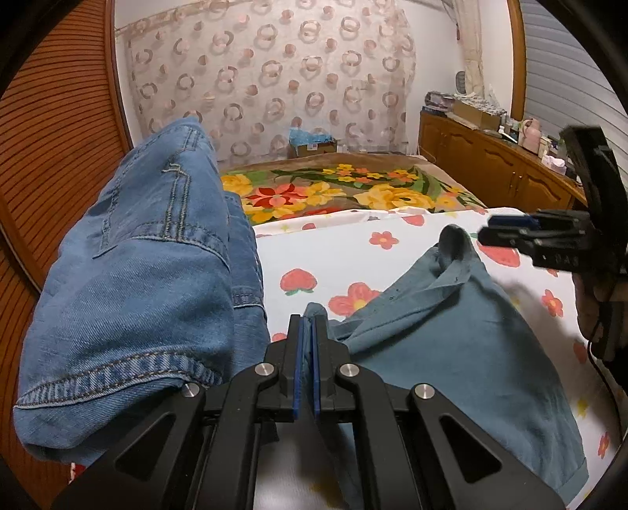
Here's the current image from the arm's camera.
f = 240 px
depth of the cardboard box at <312, 145> (inches): 65.0
the wooden cabinet at <491, 165> depth value (inches): 45.6
depth offset the spot at pixel <259, 118> relative to the spot at pixel <456, 187> (inches): 22.4
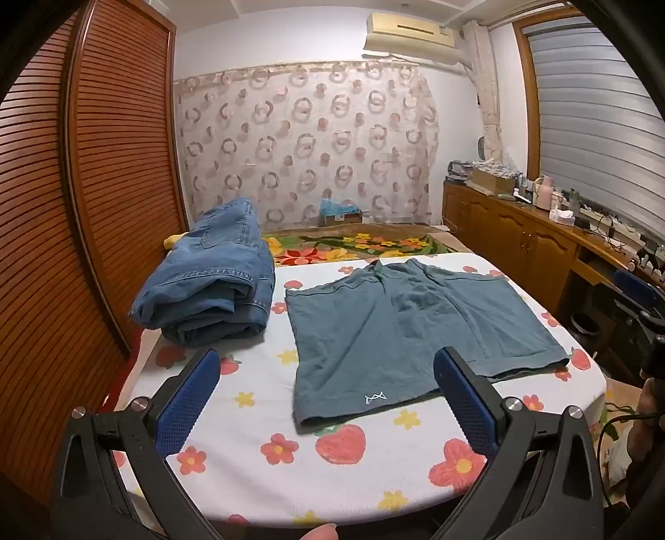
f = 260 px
depth of the white flower-print table cover at <333, 470> (inches): 7.1
the spot at pixel <183, 470> depth value (inches): 6.5
depth offset the spot at pixel <430, 220> relative to the spot at pixel <330, 348> (inches): 77.1
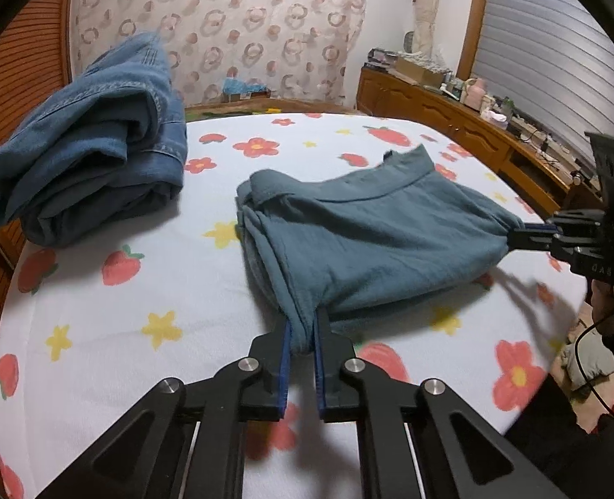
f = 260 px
depth of the flower-print bed sheet at <141, 319> (inches): 4.9
the spot at pixel <153, 155> depth value (inches): 6.3
depth offset the spot at pixel <249, 133> relative to the spot at pixel <321, 351> (inches): 8.9
